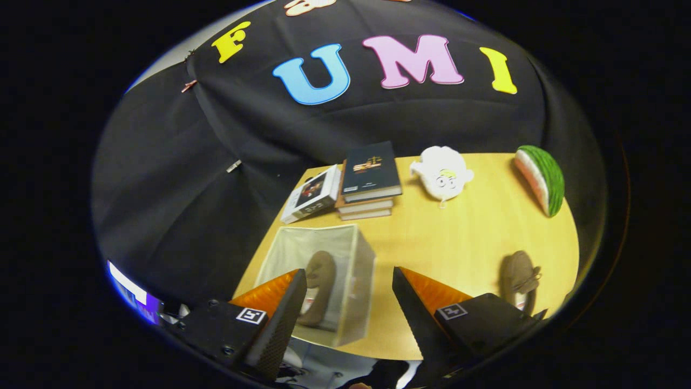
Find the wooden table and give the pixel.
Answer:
(459, 243)

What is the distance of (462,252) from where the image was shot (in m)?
0.349

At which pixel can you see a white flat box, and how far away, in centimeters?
(312, 195), 57.6 centimeters

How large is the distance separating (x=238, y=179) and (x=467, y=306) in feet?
3.727

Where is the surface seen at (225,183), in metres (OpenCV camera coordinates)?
(-0.711, -0.117, 0.826)

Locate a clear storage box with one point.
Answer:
(353, 254)

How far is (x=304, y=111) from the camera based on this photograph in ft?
2.192

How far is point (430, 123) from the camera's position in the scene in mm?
617

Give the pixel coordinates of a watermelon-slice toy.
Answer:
(541,178)

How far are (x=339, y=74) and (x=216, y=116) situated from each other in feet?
2.392

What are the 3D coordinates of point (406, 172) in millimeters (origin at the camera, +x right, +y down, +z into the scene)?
(213, -124, 636)

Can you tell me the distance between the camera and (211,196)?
29.33 inches

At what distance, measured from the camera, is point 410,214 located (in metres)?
0.494

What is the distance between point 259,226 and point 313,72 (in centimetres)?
100.8

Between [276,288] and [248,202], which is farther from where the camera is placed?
[248,202]

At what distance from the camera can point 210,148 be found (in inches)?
28.45

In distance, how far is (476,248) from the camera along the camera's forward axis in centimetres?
33.9

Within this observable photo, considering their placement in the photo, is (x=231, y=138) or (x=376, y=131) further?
(x=231, y=138)

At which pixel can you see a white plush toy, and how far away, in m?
(442, 172), 0.439 m

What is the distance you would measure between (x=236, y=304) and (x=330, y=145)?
80.5 cm

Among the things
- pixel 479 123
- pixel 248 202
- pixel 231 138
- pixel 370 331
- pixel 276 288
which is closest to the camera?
pixel 276 288

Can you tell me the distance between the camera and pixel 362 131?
0.710m
